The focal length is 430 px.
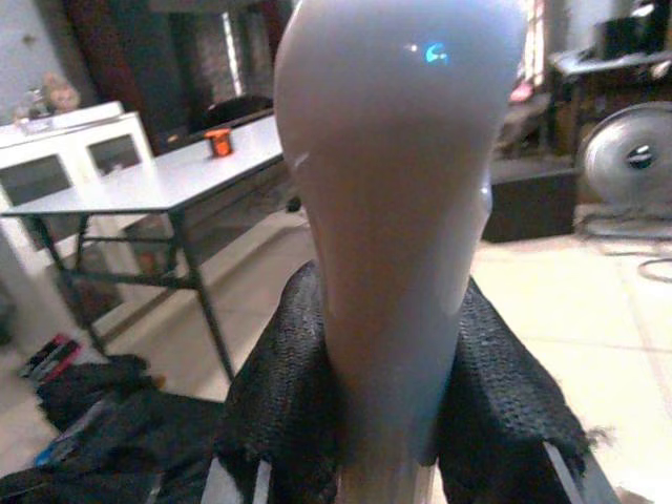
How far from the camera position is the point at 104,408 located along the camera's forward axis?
99.9cm

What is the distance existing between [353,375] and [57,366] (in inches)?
48.88

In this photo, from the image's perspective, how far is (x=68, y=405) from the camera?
3.352 feet

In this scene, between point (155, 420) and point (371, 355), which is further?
point (155, 420)

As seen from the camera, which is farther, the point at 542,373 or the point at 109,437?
the point at 109,437

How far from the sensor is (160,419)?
931 mm

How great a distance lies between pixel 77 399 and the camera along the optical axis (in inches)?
40.13

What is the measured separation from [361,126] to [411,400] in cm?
3.9

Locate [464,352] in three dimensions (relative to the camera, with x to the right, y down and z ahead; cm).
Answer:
(1.9, 1.5, 6.5)

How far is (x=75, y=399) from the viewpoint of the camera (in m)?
1.021

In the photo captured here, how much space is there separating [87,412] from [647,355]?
1.418 metres

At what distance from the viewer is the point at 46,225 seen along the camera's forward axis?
1213mm

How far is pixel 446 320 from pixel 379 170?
22 mm

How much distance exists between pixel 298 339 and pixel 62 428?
4.075ft

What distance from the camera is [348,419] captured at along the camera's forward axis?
6.6cm

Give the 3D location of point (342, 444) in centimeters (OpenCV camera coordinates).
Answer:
(0.0, 3.0, 6.8)

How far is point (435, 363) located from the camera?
2.35 inches

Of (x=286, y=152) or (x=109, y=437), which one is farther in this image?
(x=109, y=437)

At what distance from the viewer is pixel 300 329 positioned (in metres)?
0.068

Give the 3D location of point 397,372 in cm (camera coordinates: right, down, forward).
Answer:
(0.8, 1.6, 5.9)
